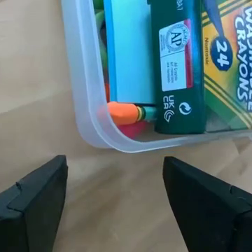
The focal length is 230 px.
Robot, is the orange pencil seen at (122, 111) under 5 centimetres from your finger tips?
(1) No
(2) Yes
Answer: (2)
